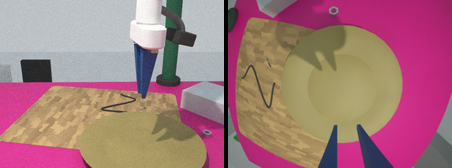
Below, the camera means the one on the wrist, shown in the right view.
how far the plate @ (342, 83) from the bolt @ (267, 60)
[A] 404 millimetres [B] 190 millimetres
[B]

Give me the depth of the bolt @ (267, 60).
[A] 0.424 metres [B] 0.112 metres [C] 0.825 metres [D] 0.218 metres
[D]

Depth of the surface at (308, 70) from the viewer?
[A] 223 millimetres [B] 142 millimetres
[A]

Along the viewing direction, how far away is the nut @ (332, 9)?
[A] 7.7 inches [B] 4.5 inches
[A]

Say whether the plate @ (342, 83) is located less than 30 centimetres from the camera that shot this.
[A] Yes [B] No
[A]

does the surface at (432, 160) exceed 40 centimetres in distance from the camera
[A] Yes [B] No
[A]

